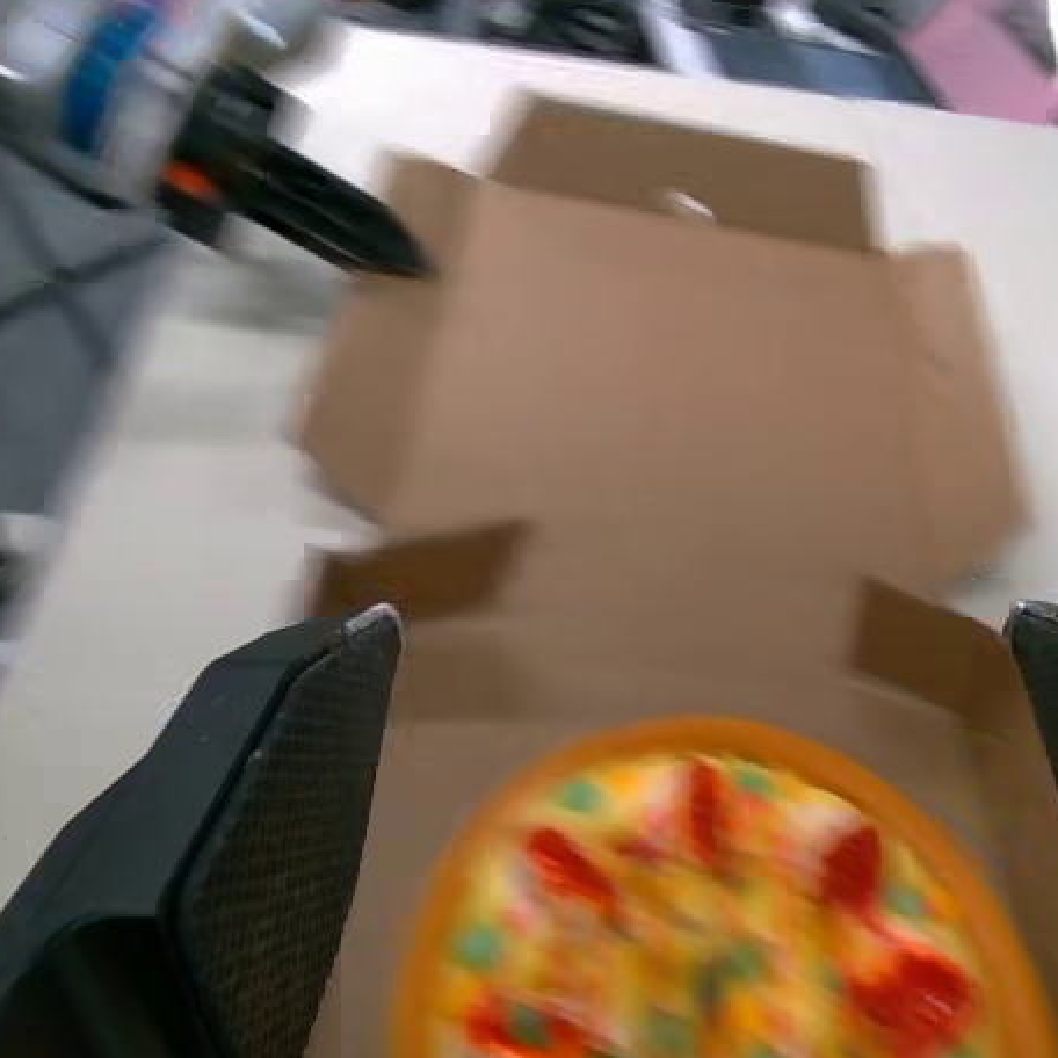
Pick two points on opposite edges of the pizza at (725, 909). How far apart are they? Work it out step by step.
Actual size ≈ 15.7 cm
Opposite edges: (430, 909), (996, 909)
Size in the image = 996 - 430 = 566 px
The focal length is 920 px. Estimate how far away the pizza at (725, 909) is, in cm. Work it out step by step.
Depth = focal length × actual size / size in the image = 920 × 15.7 / 566 = 25.5 cm
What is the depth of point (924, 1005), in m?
0.232
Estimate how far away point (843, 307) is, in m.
0.463
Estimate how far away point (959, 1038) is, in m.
0.228
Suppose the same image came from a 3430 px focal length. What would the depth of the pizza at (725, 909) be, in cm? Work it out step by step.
Depth = focal length × actual size / size in the image = 3430 × 15.7 / 566 = 95.1 cm
